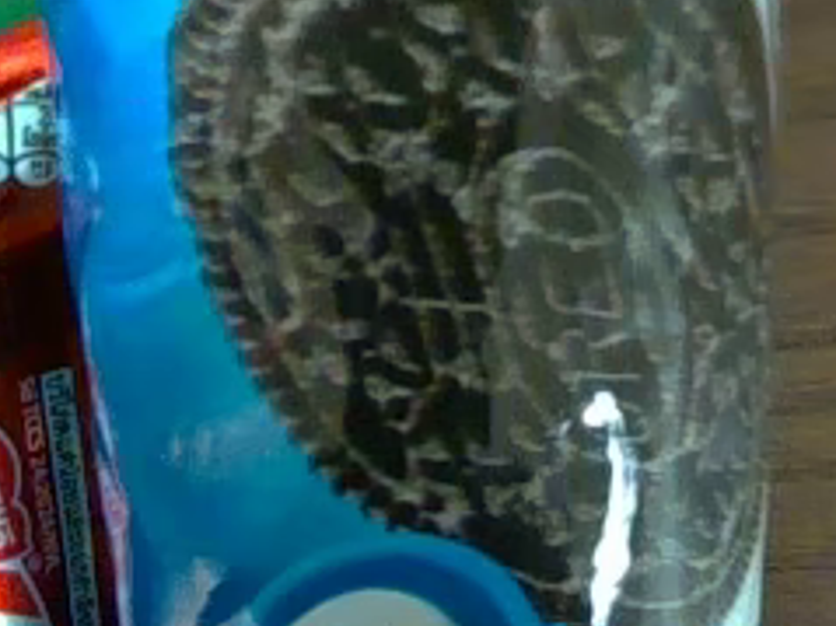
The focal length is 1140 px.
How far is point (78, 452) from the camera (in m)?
0.087
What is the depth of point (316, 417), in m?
0.062
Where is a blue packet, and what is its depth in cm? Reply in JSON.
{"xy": [421, 43], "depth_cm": 5.9}
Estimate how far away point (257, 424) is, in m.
0.062
